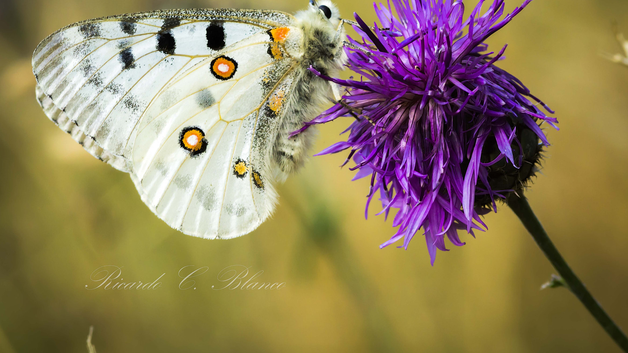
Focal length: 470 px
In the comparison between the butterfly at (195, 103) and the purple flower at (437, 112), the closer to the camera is the purple flower.
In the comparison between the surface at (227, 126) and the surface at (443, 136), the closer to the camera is the surface at (443, 136).
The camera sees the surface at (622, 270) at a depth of 99 millimeters.
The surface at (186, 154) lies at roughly 79 millimeters from the camera.
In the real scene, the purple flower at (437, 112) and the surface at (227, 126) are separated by 37 millimeters, point to point.
